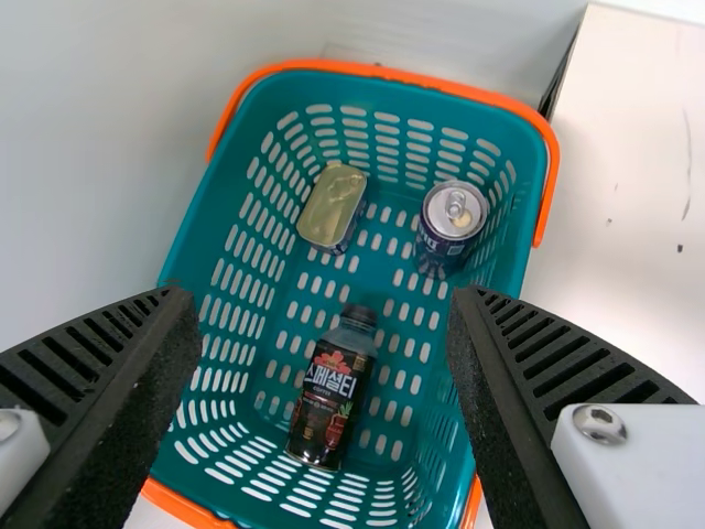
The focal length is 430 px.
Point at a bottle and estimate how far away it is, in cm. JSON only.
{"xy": [333, 390], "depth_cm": 41.8}
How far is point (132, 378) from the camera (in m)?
0.082
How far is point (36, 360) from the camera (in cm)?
8.3
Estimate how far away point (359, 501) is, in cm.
37.5
